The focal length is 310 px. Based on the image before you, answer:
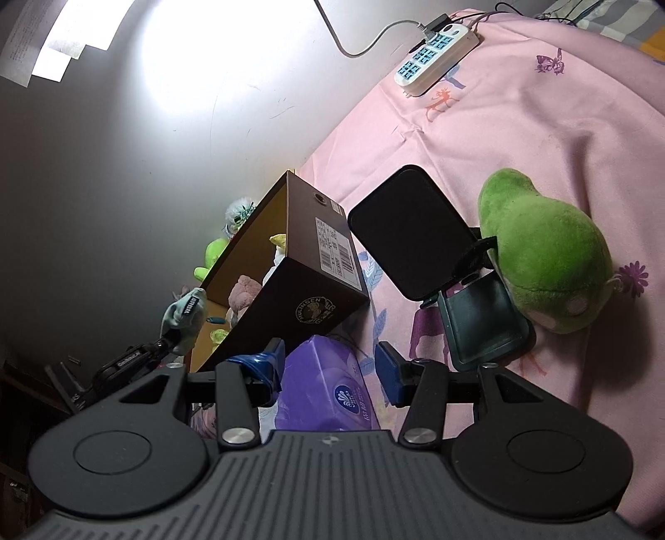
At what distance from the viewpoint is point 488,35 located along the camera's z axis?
0.35m

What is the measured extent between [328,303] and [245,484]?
301 mm

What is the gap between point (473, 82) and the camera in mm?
350

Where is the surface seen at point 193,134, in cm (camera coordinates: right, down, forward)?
(-33.4, -32.7, 64.5)

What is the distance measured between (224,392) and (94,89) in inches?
33.43

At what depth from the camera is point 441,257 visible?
201mm

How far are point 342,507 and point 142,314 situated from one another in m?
1.28

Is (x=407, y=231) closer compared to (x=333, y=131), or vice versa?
(x=407, y=231)

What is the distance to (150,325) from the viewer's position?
1.12 m

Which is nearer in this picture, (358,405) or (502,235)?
(502,235)

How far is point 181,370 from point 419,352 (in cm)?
20.9

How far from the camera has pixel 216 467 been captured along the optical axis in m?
0.05

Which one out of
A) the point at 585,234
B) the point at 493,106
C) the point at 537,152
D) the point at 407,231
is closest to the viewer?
the point at 585,234

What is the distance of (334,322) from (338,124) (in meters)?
0.50

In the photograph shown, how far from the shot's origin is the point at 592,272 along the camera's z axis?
121mm

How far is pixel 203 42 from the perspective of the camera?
0.50 meters

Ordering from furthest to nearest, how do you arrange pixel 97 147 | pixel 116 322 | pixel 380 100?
1. pixel 116 322
2. pixel 97 147
3. pixel 380 100

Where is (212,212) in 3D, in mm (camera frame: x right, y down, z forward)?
(-330, -160, 806)

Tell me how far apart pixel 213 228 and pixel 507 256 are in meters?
0.82

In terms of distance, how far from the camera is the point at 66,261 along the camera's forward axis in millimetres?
841

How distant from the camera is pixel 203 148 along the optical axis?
26.55 inches

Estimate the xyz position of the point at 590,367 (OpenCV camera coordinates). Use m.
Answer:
(0.167, 0.063, 0.140)
